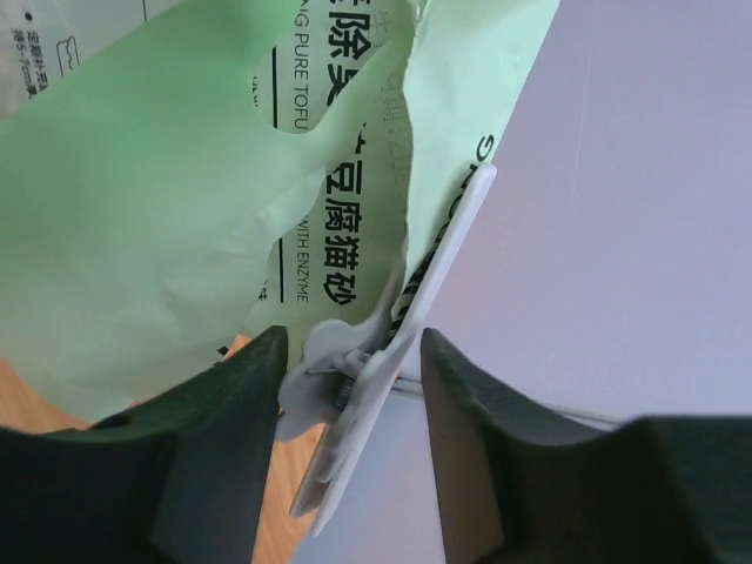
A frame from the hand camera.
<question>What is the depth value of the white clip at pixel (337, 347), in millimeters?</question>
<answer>128</answer>
